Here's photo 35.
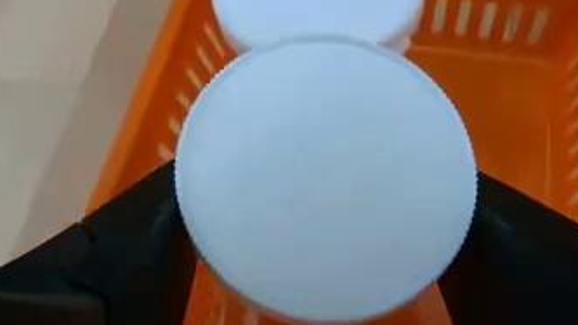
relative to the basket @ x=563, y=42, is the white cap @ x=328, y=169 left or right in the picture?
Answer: left
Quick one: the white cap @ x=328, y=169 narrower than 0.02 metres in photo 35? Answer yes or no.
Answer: No
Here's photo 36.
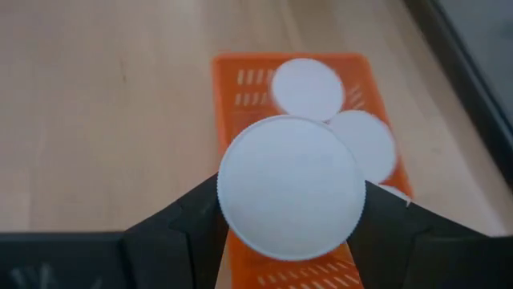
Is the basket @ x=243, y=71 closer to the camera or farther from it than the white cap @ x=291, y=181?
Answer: farther
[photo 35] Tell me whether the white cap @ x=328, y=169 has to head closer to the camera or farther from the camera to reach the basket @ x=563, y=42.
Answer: farther
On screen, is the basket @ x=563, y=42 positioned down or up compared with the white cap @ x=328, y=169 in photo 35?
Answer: up
